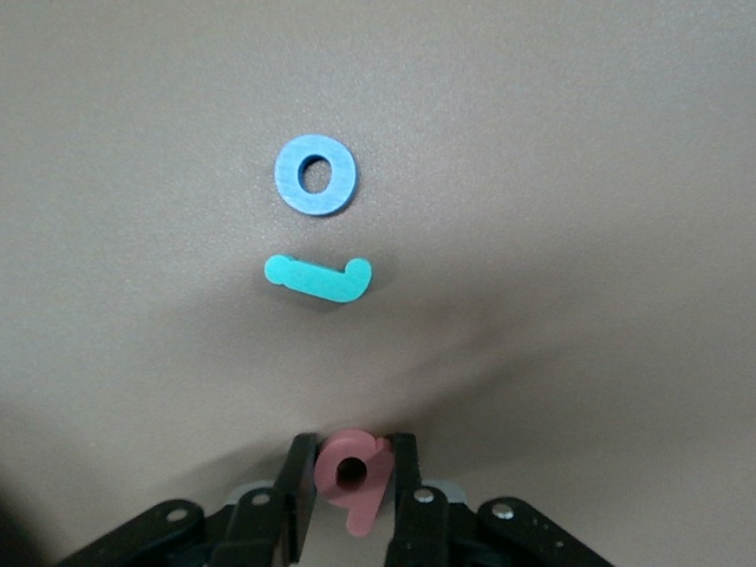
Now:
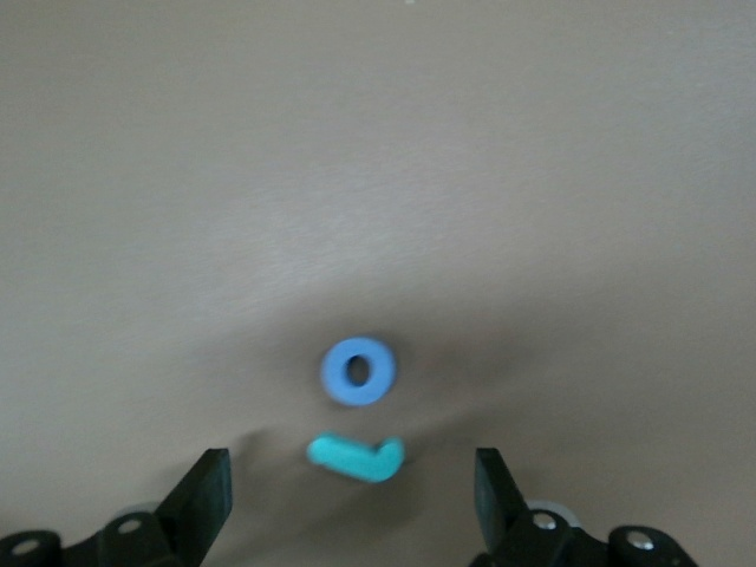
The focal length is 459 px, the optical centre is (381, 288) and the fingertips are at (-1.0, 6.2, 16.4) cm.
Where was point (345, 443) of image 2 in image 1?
[305, 262]
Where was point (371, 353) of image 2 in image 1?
[328, 152]
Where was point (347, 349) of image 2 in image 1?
[299, 147]
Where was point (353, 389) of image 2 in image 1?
[309, 196]
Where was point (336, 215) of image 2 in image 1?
out of view
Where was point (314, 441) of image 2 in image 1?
[271, 259]
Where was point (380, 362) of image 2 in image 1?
[340, 162]
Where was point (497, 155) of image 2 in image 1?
out of view
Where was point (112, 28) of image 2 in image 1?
out of view
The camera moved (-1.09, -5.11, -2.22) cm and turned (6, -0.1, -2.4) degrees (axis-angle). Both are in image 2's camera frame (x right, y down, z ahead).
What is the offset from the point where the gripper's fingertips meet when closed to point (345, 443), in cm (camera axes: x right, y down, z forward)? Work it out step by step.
In image 1: (305, 262)
Lens distortion: small
Corrected for the turn = (305, 262) rotated by (-6, 0.1, 2.4) degrees = (306, 307)
Disparity in y = 307 - 443 = -136 px
Pixels from centre = 307 - 288 = 19 px
Depth = (focal length × move down - pixels from centre × move ahead) / disparity = (459 × (-5.11) - 19 × (-2.22)) / (-136) = (-2345.49 - (-42.18)) / (-136) = -2303.31 / (-136) = 16.9 cm
Right of the camera = (x - centre x) × depth / focal length = (345 - 381) × 16.9 / 459 = -1.3 cm
Down from the camera = (y - centre y) × depth / focal length = (443 - 288) × 16.9 / 459 = 5.7 cm
From the fingertips = (right, down, depth) - fingertips = (-1.3, 5.7, 16.9) - (-1.0, 6.2, 16.4) = (-0.3, -0.5, 0.5) cm
Between the fingers? maybe
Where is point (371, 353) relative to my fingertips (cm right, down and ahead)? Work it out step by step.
In image 1: (328, 152)
Lens distortion: small
Corrected for the turn = (328, 152) rotated by (-6, 0.1, 2.4) degrees = (335, 201)
Disparity in y = 201 - 353 = -152 px
Pixels from centre = 201 - 288 = -87 px
Depth = (focal length × move down - pixels from centre × move ahead) / disparity = (459 × (-5.11) - (-87) × (-2.22)) / (-152) = (-2345.49 - 193.14) / (-152) = -2538.63 / (-152) = 16.7 cm
Right of the camera = (x - centre x) × depth / focal length = (371 - 381) × 16.7 / 459 = -0.4 cm
Down from the camera = (y - centre y) × depth / focal length = (353 - 288) × 16.7 / 459 = 2.4 cm
From the fingertips = (right, down, depth) - fingertips = (-0.4, 2.4, 16.7) - (-1.0, 6.2, 16.4) = (0.6, -3.8, 0.3) cm
Between the fingers? no
